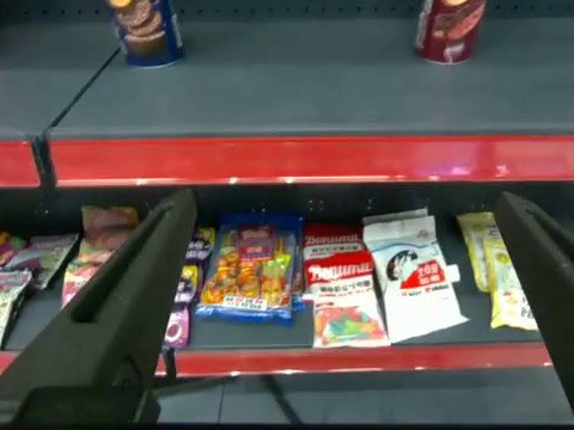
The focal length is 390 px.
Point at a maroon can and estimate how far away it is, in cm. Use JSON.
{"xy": [451, 40], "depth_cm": 41.5}
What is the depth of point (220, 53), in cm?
45.7
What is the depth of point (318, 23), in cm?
52.3
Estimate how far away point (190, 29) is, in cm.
51.3
